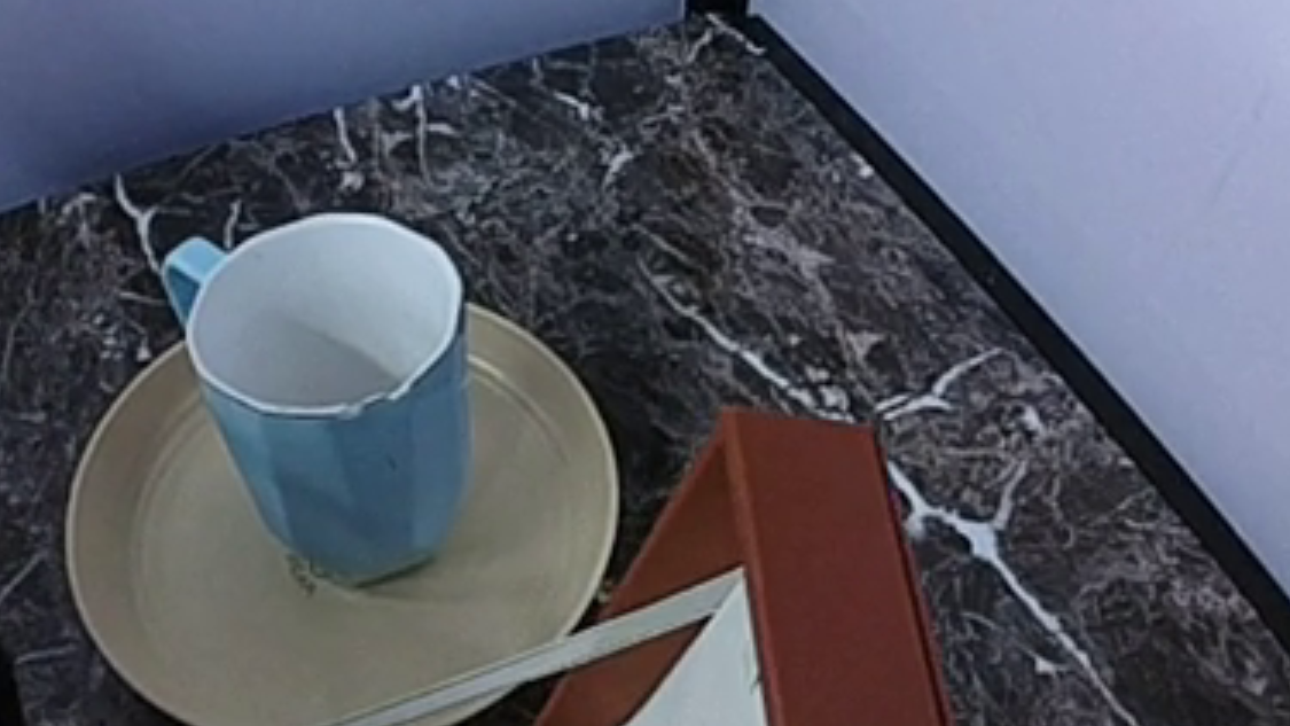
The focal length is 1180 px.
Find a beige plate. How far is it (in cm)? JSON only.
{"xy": [197, 614], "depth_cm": 39.1}
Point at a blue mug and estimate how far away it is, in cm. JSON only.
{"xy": [328, 328], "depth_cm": 38.8}
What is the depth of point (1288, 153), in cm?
37.8
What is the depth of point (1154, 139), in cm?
43.9
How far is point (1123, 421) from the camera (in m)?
0.500
